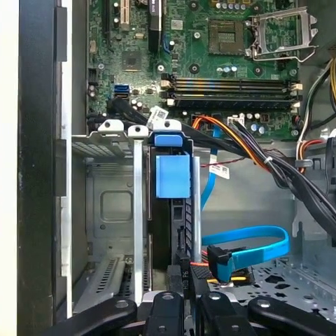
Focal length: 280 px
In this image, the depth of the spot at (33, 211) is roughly 14.7 cm.
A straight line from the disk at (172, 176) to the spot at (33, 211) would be 8.0 cm long.
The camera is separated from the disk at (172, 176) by 17.0 cm.
